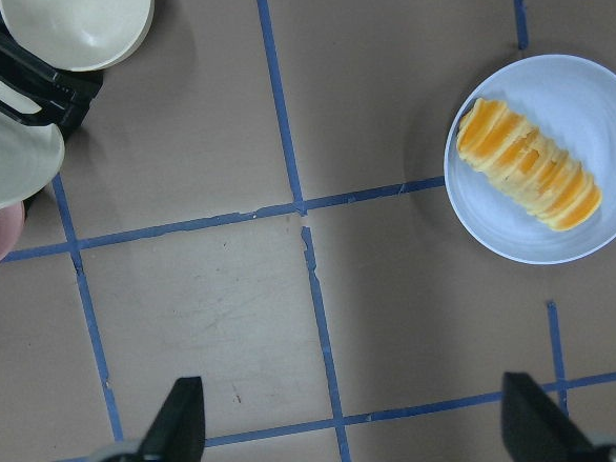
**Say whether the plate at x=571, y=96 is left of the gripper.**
No.

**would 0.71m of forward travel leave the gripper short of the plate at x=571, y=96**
No.

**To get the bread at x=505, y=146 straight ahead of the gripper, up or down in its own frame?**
In the gripper's own frame, pointing straight at the bread at x=505, y=146 requires the gripper to move up.

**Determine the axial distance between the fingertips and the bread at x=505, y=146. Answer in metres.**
It's 0.30m.

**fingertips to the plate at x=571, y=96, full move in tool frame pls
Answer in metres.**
Shift 0.24m to the right, 0.13m up and 0.34m forward.

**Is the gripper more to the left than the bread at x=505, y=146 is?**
Yes.

